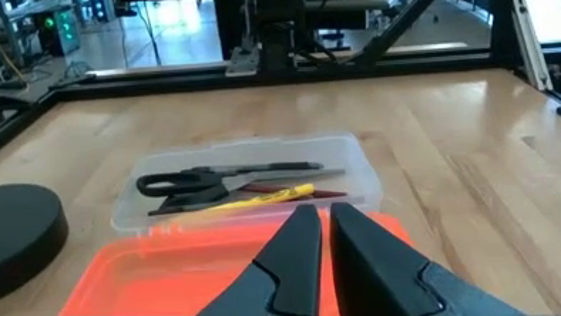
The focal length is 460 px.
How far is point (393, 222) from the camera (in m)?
0.343
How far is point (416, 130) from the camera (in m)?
0.553
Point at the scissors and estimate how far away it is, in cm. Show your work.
Location: (198, 187)
Opposite edges: (148, 196), (321, 168)
Apparent span = √((321 − 148)² + (196 − 168)²) = 175 px
Real span ≈ 16.8 cm
Distance = focal length × real span ÷ apparent span = 460 × 16.8 ÷ 175 = 44.2 cm
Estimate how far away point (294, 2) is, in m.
0.704
